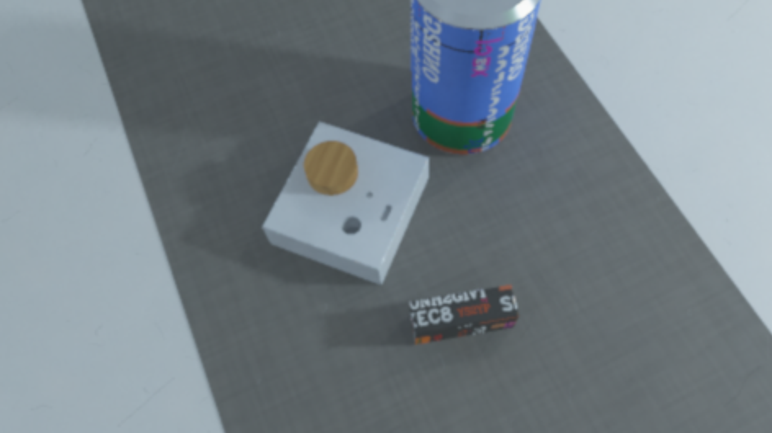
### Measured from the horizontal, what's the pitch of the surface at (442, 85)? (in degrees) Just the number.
90

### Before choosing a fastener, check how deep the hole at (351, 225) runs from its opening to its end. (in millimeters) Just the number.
15

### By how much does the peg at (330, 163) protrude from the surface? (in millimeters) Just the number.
11

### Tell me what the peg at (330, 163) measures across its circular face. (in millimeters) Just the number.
31

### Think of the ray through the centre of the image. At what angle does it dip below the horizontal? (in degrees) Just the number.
64

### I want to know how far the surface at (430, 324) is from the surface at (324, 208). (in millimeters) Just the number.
92

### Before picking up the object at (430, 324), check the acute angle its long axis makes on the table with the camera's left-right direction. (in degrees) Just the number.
9

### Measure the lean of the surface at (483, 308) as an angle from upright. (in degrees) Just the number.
90

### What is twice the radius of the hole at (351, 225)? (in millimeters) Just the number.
12

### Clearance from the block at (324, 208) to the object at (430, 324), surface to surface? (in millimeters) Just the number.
25

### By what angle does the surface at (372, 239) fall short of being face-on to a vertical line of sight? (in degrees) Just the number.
0

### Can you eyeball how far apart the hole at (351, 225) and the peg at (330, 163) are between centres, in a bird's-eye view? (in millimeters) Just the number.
37

